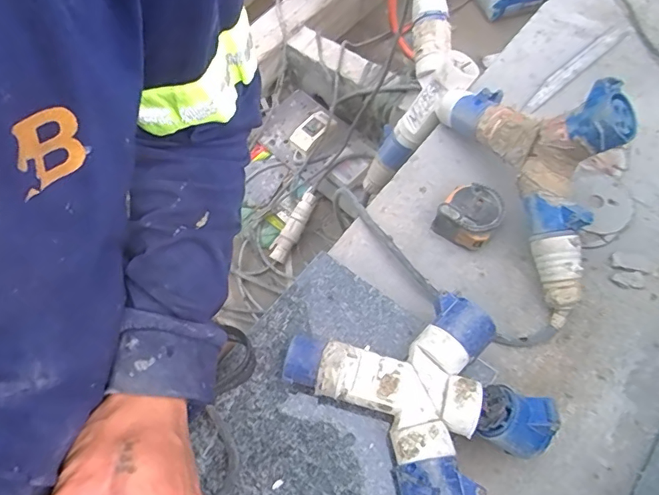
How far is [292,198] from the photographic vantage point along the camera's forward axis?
1.421 meters

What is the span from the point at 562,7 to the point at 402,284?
0.515 metres

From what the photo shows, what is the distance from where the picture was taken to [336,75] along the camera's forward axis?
137.4 cm

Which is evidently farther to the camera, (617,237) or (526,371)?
(617,237)

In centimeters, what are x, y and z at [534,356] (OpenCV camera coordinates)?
(21.3, 11.3, 50.0)

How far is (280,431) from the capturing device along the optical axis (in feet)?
1.468

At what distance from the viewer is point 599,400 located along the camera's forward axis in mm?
480

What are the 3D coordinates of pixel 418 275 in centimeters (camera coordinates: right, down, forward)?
(9.8, 3.1, 53.5)

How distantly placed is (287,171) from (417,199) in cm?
88.6

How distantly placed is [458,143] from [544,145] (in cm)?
14.9

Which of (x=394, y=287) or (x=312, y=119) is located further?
(x=312, y=119)

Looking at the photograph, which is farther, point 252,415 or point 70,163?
point 252,415

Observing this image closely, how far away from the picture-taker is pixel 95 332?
10.99 inches

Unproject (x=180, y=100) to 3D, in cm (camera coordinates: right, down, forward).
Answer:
(-9.4, -9.3, 30.4)

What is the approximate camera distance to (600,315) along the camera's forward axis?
51.9 centimetres

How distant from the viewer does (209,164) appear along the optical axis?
0.349 m

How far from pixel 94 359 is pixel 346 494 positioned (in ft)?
0.853

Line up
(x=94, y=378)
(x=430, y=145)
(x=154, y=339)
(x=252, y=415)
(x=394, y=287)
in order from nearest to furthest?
(x=94, y=378), (x=154, y=339), (x=252, y=415), (x=394, y=287), (x=430, y=145)

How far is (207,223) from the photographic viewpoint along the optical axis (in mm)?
346

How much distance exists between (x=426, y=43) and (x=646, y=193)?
1.088ft

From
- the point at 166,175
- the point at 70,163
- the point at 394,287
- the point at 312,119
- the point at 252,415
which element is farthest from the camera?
the point at 312,119

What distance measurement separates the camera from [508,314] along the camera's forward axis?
525 mm

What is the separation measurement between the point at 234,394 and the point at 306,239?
0.920 meters
